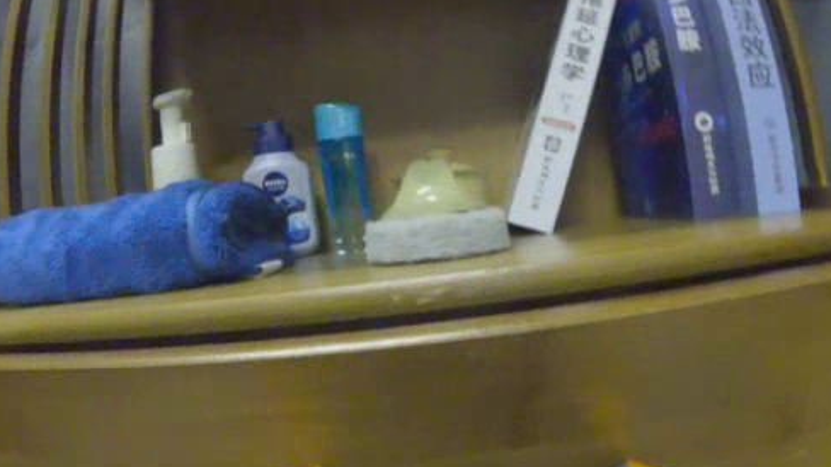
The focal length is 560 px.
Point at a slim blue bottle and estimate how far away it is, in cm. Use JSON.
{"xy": [332, 115], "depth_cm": 44.5}
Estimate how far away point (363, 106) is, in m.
0.54
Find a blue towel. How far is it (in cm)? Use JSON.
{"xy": [189, 234], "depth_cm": 25.6}
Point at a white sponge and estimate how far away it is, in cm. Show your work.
Pixel: (447, 234)
Opposite edges: (367, 244), (506, 227)
Size in the image = √((506 − 367)² + (244 − 227)²) = 140 px
Actual size ≈ 7.0 cm
Distance from the camera = focal length × actual size ÷ size in the image = 560 × 7.0 ÷ 140 = 28.0 cm
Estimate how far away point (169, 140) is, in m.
0.45
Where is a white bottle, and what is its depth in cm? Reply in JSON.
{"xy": [280, 171], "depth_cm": 46.5}
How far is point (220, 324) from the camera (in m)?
0.19
